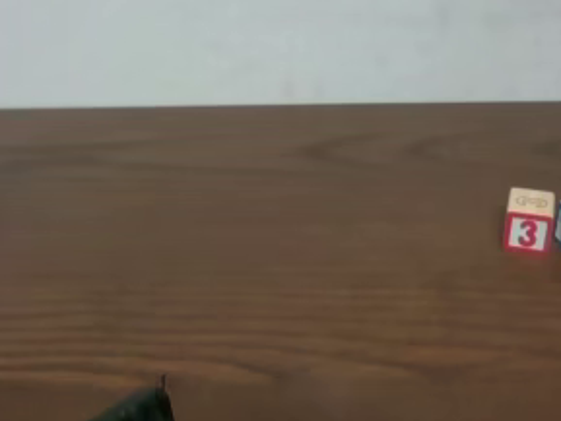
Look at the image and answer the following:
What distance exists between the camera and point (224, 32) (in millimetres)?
580

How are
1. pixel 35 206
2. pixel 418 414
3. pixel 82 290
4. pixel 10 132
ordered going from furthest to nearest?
pixel 10 132 → pixel 35 206 → pixel 82 290 → pixel 418 414

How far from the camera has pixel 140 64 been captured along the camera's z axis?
60.8 centimetres

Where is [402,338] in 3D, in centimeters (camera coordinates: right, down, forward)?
(6.7, 7.0, 33.8)

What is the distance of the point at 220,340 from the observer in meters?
0.355

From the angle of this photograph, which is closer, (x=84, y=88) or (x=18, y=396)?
(x=18, y=396)

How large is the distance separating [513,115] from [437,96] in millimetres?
75

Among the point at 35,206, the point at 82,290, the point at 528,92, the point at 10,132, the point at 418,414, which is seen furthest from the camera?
the point at 10,132

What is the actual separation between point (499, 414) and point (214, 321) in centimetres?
16.4

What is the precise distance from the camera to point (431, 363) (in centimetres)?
31.9

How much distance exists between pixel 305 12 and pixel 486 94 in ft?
0.604

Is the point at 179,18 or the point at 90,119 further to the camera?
the point at 90,119

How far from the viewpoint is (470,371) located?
312 millimetres

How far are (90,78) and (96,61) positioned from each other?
1.9cm

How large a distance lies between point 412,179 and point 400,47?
0.154m

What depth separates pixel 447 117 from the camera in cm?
56.3

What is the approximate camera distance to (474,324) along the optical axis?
1.113ft

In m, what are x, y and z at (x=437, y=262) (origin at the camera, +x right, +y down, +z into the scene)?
(0.099, 0.033, 0.388)

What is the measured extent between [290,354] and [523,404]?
0.402 ft

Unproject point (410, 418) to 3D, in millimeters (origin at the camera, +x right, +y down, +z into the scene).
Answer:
(62, 98, 293)

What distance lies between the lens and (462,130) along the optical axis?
538 mm

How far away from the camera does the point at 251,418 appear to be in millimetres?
308

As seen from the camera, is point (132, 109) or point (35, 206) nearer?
point (35, 206)
